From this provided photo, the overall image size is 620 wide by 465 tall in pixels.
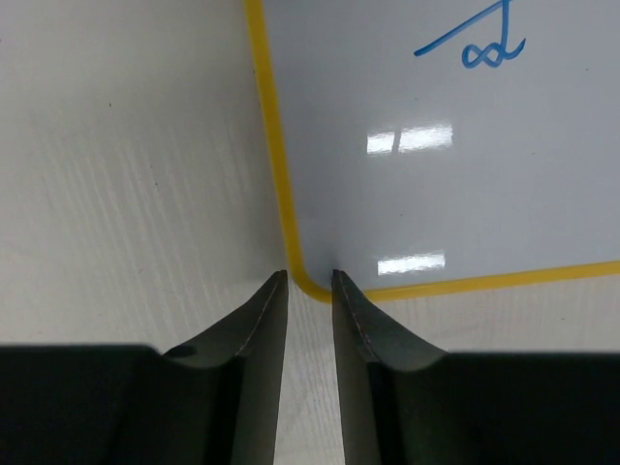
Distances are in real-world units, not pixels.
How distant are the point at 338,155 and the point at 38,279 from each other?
140mm

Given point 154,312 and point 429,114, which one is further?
point 154,312

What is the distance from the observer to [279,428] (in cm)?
19.2

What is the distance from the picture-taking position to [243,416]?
0.214 ft

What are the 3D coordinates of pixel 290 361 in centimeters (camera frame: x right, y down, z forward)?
(-1.0, 5.8, 17.7)

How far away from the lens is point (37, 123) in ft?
0.459

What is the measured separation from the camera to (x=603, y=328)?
0.169m

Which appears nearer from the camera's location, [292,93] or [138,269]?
[292,93]

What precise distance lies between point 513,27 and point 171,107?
123 millimetres

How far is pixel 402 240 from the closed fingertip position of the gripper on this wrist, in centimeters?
4.2

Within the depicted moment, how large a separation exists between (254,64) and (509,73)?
0.090 meters

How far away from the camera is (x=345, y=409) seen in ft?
0.344

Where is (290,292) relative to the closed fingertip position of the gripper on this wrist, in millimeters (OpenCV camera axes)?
(-8, 6, 15)

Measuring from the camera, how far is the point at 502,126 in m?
0.138

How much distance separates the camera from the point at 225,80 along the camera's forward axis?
5.28 inches

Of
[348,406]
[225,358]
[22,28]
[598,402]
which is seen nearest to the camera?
[598,402]

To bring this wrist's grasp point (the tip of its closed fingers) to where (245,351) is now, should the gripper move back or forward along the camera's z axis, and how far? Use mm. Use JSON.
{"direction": "back", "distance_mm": 76}

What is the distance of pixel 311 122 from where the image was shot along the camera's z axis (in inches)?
5.47

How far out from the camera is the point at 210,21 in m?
0.127

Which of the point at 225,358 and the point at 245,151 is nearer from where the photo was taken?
the point at 225,358

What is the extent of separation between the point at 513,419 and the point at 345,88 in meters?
0.125

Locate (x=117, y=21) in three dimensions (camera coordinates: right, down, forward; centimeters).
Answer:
(-6.6, -7.4, 12.8)

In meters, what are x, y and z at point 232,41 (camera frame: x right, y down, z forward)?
(-0.027, -0.068, 0.130)

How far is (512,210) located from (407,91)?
0.210ft

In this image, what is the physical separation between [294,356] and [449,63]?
0.136 meters

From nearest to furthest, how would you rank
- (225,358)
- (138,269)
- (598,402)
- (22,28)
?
(598,402), (225,358), (22,28), (138,269)

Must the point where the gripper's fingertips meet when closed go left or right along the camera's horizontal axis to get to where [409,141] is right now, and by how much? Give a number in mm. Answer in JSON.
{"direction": "right", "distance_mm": 38}
